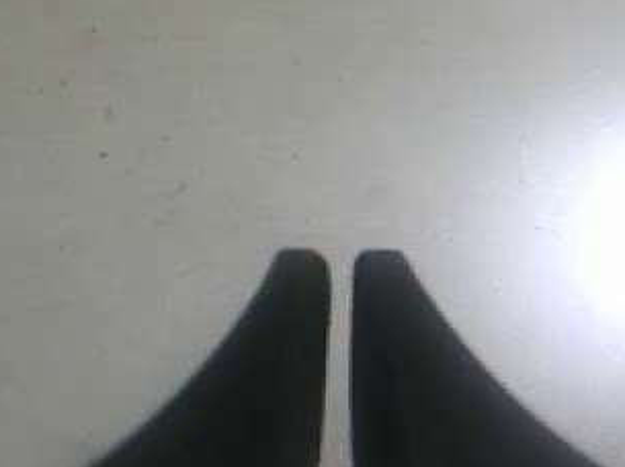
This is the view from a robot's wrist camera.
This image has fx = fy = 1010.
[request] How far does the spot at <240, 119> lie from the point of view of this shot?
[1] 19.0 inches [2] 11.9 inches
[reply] 2
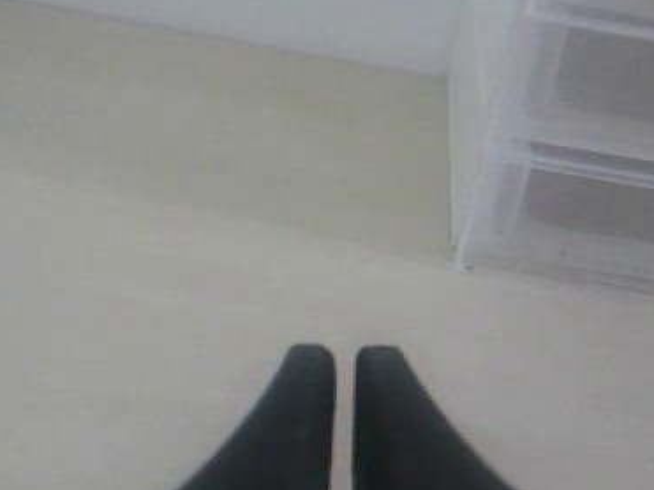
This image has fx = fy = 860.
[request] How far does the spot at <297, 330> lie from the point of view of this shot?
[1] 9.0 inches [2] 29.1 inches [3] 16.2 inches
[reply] 3
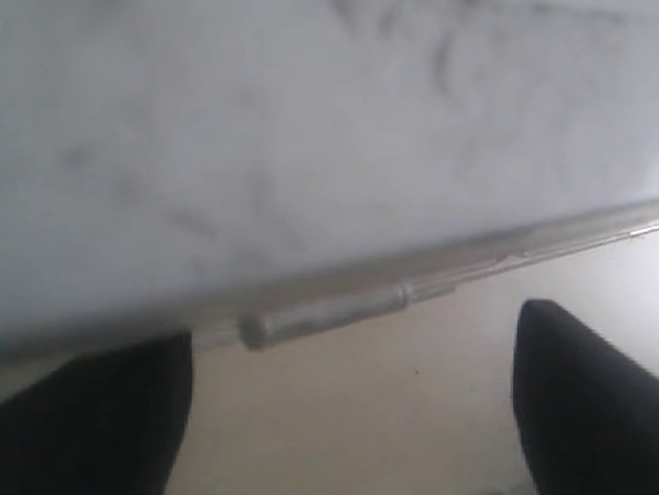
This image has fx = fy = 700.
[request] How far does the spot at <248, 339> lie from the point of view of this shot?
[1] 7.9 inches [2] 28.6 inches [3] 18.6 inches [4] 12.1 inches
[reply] 4
